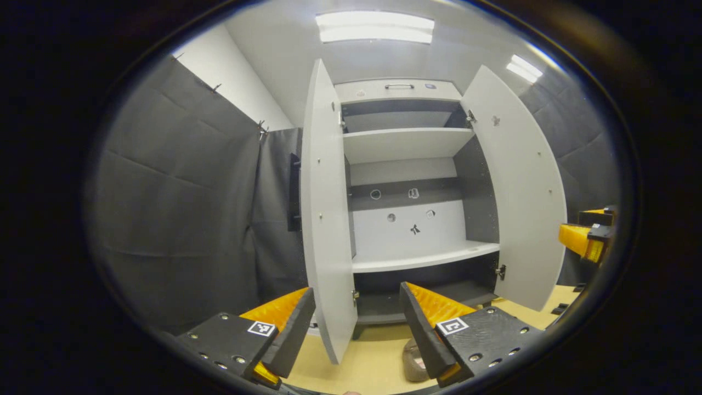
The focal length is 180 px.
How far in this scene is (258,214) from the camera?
124.0 centimetres

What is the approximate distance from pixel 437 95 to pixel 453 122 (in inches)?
7.01

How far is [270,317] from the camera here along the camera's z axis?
0.08 m

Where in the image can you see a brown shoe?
(412, 359)

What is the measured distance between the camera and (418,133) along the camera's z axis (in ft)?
1.76

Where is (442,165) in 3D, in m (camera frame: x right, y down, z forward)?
(0.444, -0.184, 0.735)

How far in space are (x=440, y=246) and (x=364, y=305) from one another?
42.6cm

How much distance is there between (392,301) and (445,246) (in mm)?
348

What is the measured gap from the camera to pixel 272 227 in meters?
1.23

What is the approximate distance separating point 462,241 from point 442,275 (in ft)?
0.67

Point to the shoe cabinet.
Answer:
[406,145]

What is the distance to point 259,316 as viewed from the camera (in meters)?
0.08

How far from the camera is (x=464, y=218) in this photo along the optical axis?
676mm

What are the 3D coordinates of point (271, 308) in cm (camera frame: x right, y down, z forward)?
(-5.5, 8.8, 9.3)

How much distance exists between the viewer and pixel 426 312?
0.290ft

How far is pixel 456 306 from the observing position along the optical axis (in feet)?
0.25
